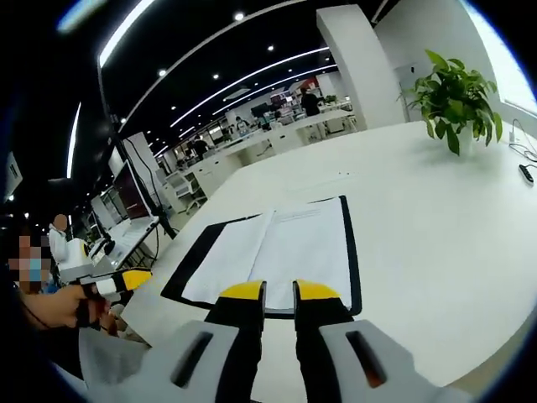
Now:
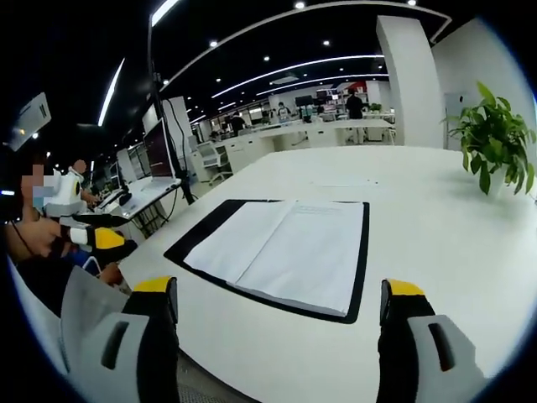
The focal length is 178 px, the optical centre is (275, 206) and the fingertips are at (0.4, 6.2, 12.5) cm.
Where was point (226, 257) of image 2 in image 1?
[220, 283]
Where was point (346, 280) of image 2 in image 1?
[342, 275]
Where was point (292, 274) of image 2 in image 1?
[288, 283]
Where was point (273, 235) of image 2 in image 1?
[261, 250]
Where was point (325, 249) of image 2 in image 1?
[313, 251]
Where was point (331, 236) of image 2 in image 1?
[316, 237]
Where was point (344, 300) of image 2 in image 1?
[345, 295]
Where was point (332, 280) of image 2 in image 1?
[328, 278]
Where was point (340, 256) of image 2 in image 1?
[329, 255]
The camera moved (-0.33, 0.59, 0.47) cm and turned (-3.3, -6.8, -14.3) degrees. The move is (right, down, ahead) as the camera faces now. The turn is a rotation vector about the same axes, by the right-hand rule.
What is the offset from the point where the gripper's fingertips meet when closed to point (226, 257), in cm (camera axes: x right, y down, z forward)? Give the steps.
In image 1: (220, 283)
Lens distortion: small
Without the rotation = (220, 283) rotated by (3.3, 6.8, 14.3) degrees = (228, 256)
Parallax in x = 228 − 226 = 2 px, too small to triangulate
Estimated depth ≈ 35.4 cm
Right of the camera ≈ -10.5 cm
Down from the camera ≈ 10.8 cm
From the fingertips = (right, down, depth) − fingertips = (-10.5, 10.8, 35.4) − (0.4, 6.2, 12.5) = (-10.9, 4.6, 22.9) cm
Would closing now pinch that exact spot? no
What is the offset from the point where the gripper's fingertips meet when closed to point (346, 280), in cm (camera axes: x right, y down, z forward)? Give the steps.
In image 1: (342, 275)
Lens distortion: too large to triangulate
Estimated depth ≈ 23.3 cm
Right of the camera ≈ 10.6 cm
Down from the camera ≈ 11.1 cm
From the fingertips = (right, down, depth) − fingertips = (10.6, 11.1, 23.3) − (0.4, 6.2, 12.5) = (10.2, 4.9, 10.8) cm
Would closing now pinch that exact spot? no
